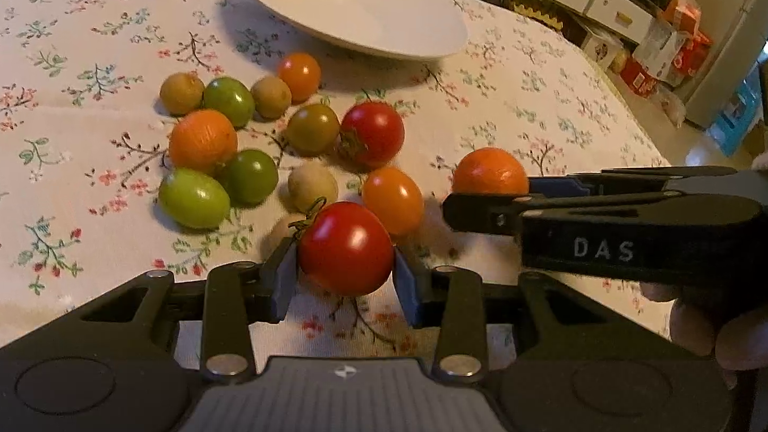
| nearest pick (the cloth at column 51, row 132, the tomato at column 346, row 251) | tomato |
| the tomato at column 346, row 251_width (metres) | 0.034 |
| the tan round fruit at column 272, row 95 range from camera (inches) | 9.3 |
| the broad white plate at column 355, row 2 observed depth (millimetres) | 377 |
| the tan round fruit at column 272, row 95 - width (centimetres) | 2.3 |
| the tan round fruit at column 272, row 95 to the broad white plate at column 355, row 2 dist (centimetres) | 19.3 |
